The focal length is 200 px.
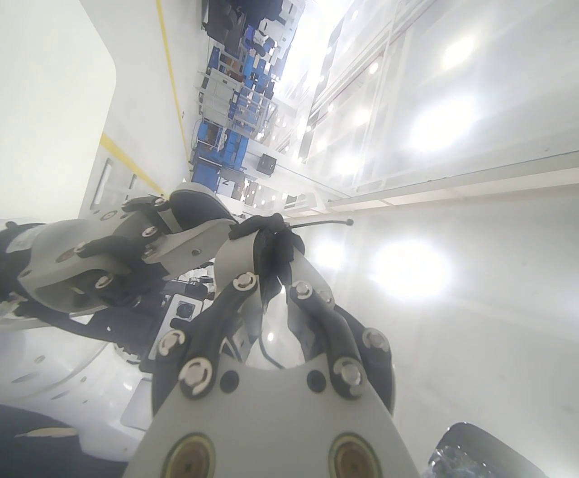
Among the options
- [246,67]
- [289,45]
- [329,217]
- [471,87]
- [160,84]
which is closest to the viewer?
[160,84]

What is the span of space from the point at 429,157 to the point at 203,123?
5.307 metres

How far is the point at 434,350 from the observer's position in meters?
3.322

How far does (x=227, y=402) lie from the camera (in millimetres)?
55

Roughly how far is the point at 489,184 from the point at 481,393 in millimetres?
2971

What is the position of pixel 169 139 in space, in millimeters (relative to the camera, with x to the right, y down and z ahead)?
(-1922, -1740, 3566)

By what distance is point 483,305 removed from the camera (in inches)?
116.25

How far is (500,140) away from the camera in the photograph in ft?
9.771

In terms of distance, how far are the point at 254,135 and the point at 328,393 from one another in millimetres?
6298

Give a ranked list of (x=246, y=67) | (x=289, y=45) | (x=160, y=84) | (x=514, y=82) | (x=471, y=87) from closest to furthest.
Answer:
(x=160, y=84) < (x=514, y=82) < (x=471, y=87) < (x=289, y=45) < (x=246, y=67)

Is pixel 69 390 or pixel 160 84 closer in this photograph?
pixel 69 390

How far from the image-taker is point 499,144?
9.774 ft

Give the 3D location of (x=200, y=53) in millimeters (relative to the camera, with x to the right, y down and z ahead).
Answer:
(-1486, -3487, 3824)

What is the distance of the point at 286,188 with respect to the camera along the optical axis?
634.3cm

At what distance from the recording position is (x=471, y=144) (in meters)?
3.252

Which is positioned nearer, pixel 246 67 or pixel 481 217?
pixel 481 217

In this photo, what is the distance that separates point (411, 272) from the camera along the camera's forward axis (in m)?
3.836

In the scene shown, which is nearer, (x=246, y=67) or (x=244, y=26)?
(x=244, y=26)

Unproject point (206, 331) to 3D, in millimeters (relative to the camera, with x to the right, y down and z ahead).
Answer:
(-25, 33, 72)

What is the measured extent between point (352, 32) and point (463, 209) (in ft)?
18.537

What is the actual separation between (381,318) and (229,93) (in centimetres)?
616.2

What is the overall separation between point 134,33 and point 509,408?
5.855 metres

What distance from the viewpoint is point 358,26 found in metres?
5.408
